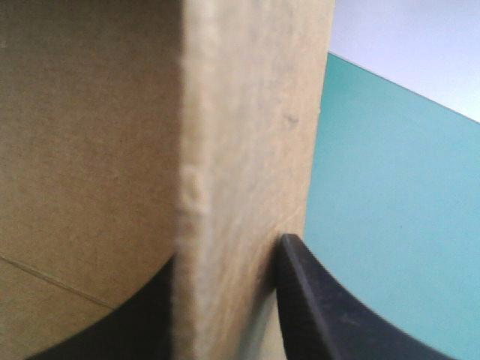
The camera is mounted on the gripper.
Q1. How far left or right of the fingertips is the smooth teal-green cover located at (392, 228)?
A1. right by 19.5 cm

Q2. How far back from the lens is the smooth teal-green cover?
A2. 48.0 cm

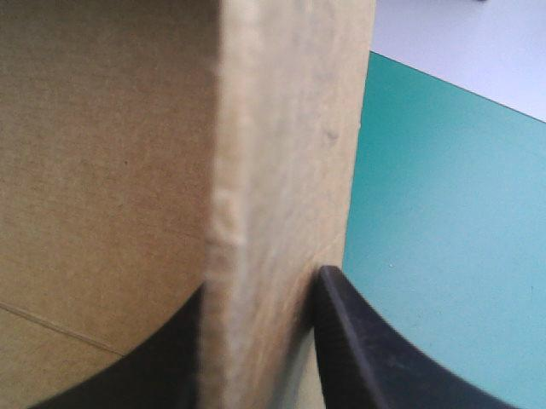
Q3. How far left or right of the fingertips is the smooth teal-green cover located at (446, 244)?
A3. right by 18.9 cm

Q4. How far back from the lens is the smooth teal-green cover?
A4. 46.6 cm

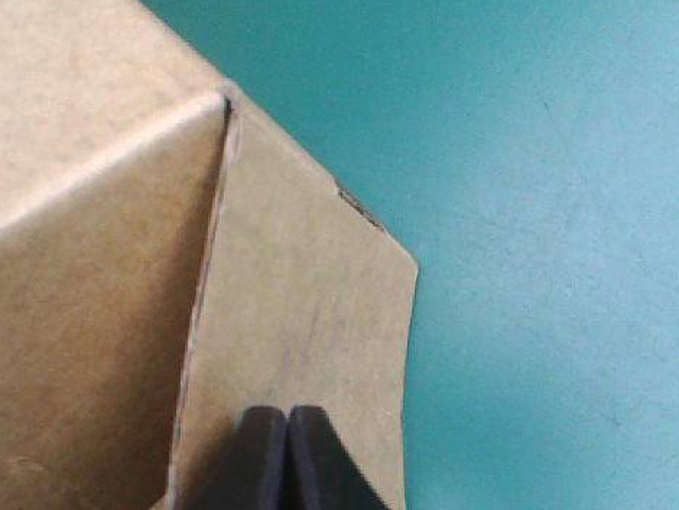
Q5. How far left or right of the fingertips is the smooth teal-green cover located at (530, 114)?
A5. right by 9.5 cm

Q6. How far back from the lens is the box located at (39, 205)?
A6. 9.1 cm

